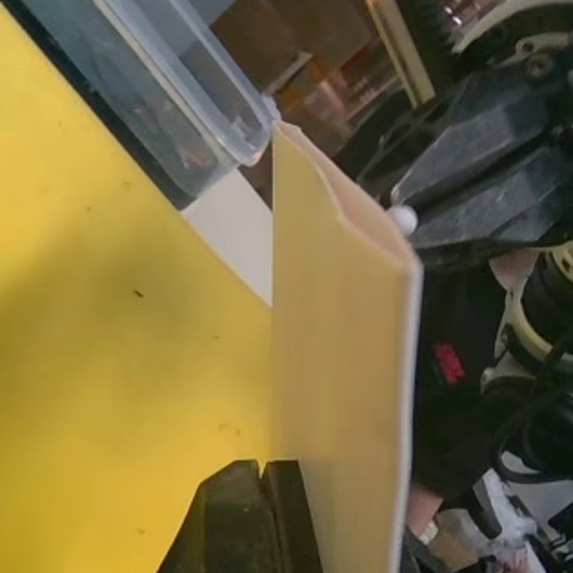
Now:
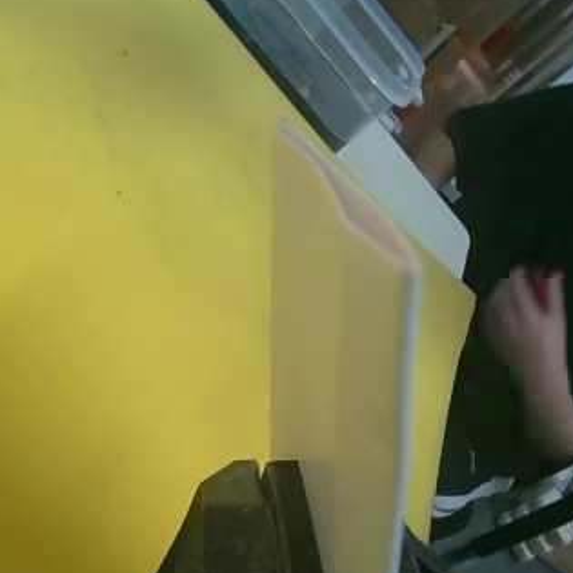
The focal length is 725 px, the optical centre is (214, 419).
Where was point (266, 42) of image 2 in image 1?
[112, 89]
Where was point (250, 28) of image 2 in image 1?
[95, 75]
